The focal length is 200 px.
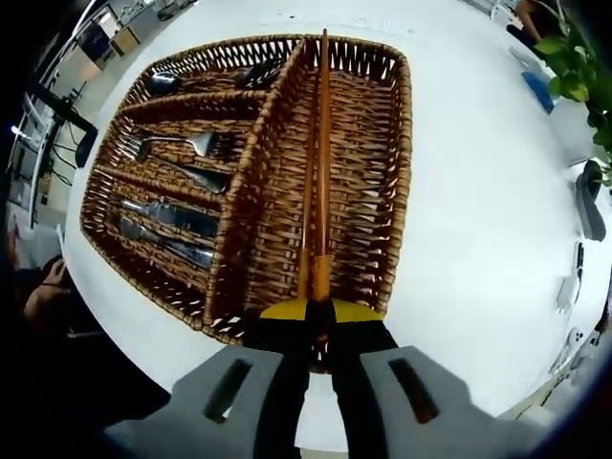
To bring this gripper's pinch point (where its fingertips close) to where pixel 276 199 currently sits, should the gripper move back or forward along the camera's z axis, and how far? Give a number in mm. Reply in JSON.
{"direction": "forward", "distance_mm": 27}

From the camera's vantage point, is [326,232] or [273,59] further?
[273,59]

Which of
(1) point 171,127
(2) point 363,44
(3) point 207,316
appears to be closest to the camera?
(3) point 207,316

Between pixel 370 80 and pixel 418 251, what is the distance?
0.566 ft

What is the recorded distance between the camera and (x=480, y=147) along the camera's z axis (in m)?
0.176

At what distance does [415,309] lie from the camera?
138mm

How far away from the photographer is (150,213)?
157 millimetres

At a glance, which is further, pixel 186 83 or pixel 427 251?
pixel 186 83

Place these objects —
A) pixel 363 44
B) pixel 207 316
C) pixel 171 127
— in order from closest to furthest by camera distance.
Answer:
pixel 207 316 → pixel 363 44 → pixel 171 127

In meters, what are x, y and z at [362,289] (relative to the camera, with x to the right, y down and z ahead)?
(0.034, 0.055, 0.137)

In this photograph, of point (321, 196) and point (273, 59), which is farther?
point (273, 59)

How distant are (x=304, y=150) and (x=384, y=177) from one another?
0.068 metres

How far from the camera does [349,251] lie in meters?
0.146

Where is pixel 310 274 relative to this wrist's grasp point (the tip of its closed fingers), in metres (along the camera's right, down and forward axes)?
(-0.016, -0.011, 0.012)

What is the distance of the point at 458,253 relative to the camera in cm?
14.8

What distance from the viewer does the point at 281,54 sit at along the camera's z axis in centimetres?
16.1

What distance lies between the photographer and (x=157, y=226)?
0.158m

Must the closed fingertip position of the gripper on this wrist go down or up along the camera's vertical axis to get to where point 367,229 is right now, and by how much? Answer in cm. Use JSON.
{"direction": "up", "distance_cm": 4.3}

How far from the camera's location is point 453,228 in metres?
0.155

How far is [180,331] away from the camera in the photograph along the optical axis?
0.447ft

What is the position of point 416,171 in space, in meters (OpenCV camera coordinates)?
(0.092, -0.038, 0.168)

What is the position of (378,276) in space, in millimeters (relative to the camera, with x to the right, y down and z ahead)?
(35, 36, 106)

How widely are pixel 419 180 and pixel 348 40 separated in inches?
5.79

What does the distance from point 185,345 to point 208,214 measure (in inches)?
5.21

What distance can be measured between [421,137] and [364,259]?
137 millimetres

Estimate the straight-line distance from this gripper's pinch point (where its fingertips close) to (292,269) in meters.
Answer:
0.037

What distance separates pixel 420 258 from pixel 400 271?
0.068 ft
